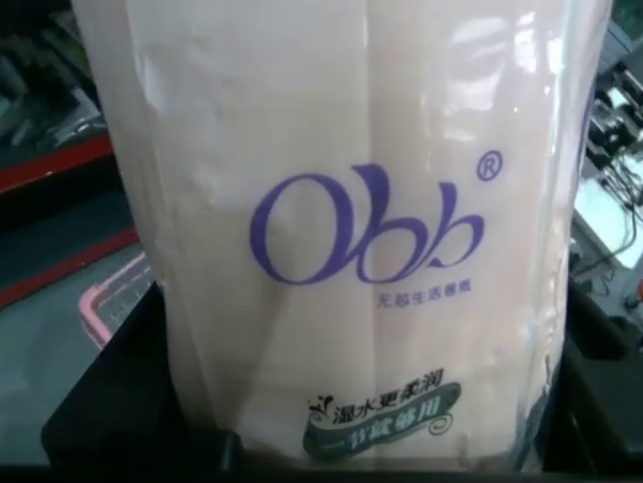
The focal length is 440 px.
> Distance of point 85,145 from the lens (inches)?
33.5 inches.
> Depth to point 640,224, please. Give it in inches.
43.7 inches.
> If you stretched a string from point 618,260 straight to point 38,333, how long would it be (inches)?
55.9 inches.
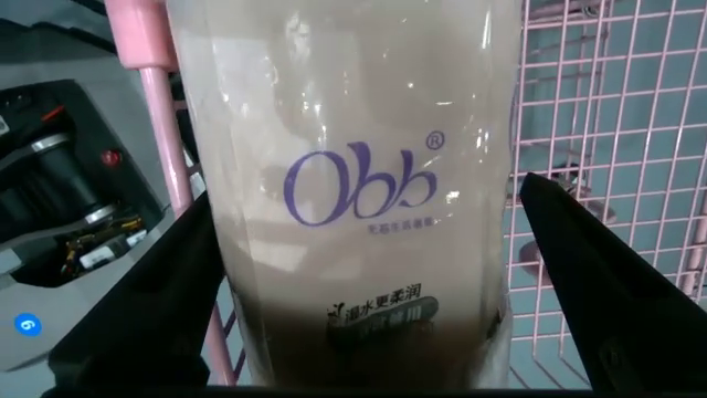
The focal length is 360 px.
> Distance of point 18,218 from the lens (inches)?
25.4 inches.
> Depth to point 126,153, please. Give it in inches.
23.4 inches.
> If you stretched a string from point 86,48 straight to point 84,215, how long would it be (inches)?
12.0 inches.
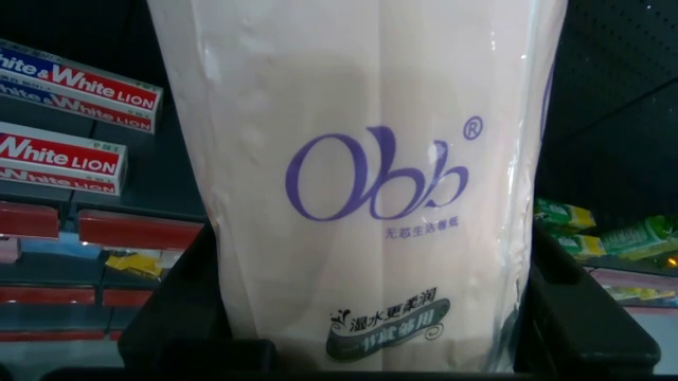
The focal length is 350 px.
> Distance of point 620,249 from the lens (inches)?
26.8 inches.
> Depth to point 165,124, please. Give it in inches.
15.8 inches.
> If you stretched a string from point 89,278 straight to point 620,249, how long would it be (inches)?
40.2 inches.
